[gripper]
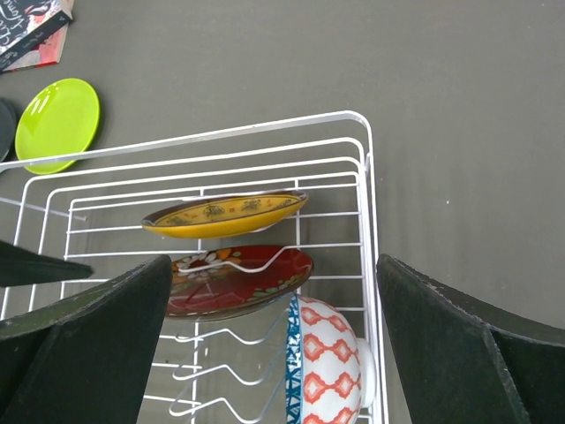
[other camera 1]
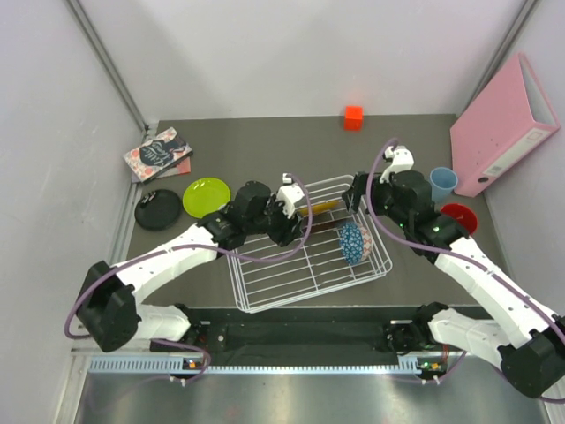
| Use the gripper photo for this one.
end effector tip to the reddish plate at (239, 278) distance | 15 cm |
